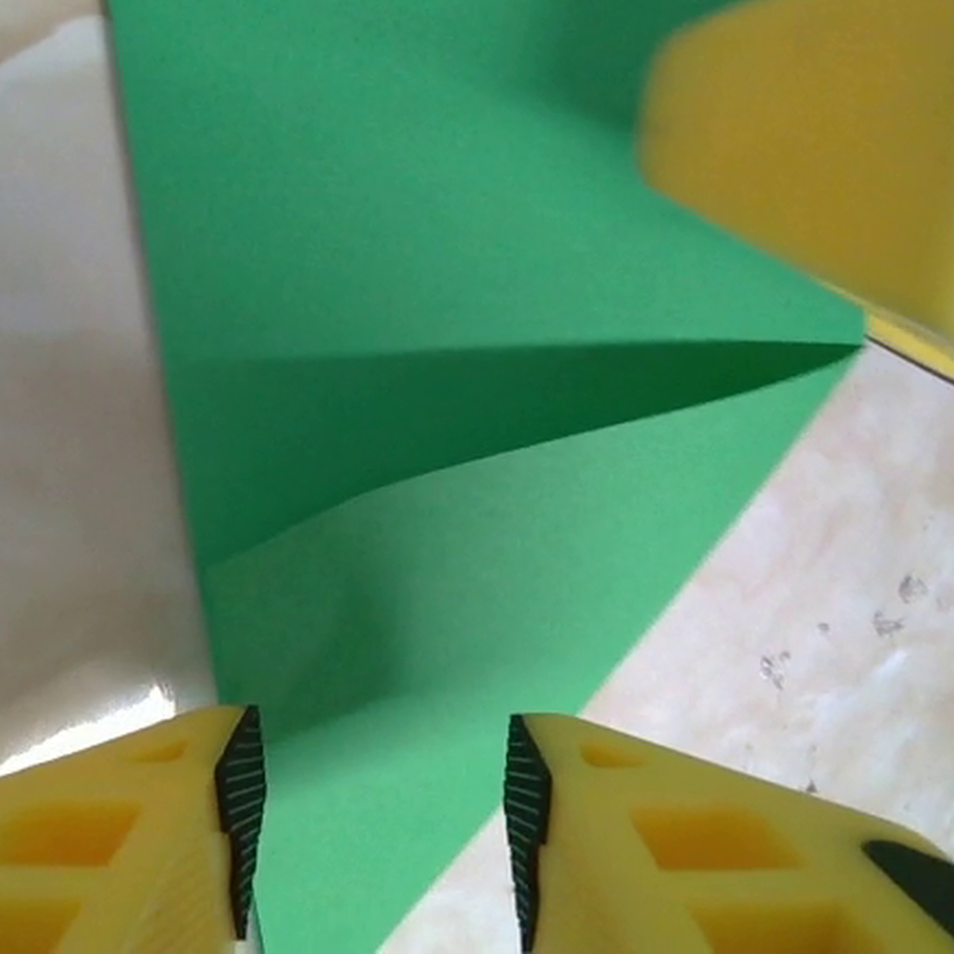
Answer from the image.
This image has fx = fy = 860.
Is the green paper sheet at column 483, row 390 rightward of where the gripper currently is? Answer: Yes
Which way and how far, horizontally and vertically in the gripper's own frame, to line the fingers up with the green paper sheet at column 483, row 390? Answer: Right: 0.014 meters; up: 0.023 meters
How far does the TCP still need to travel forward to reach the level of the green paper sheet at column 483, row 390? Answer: 0.049 meters
